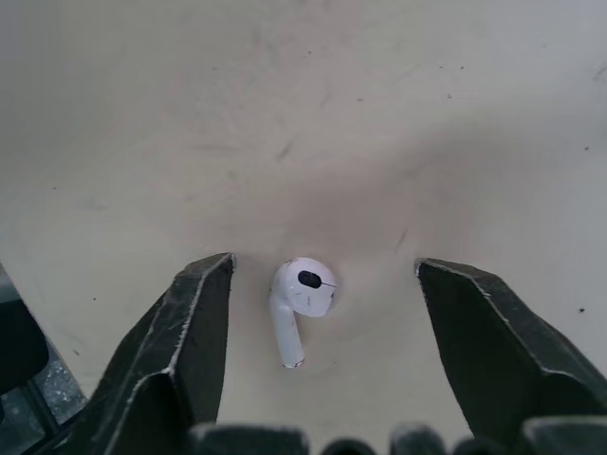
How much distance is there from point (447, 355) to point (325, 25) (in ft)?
0.293

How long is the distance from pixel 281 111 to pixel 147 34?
40 millimetres

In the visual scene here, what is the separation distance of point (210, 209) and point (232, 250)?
13mm

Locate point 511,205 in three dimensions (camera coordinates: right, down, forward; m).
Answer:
(0.059, -0.007, 0.105)

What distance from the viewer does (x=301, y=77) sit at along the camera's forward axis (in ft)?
0.327

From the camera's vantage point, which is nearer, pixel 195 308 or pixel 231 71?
pixel 195 308

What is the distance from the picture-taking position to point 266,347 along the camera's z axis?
0.358 feet

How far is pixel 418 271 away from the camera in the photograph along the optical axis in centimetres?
10.6

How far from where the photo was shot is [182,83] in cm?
9.9

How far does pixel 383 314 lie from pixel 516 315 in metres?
0.045

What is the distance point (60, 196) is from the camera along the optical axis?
0.334 ft

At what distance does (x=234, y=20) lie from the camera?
96 millimetres

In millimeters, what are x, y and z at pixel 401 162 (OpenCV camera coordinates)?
(27, -19, 103)

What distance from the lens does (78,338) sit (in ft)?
0.360

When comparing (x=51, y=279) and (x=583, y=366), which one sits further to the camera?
(x=51, y=279)

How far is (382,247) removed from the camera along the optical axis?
0.106 m

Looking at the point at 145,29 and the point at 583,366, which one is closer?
the point at 583,366

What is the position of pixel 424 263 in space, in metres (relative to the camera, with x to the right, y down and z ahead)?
(0.033, 0.010, 0.102)

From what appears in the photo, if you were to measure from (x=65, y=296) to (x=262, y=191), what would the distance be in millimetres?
65

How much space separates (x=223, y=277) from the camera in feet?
0.322
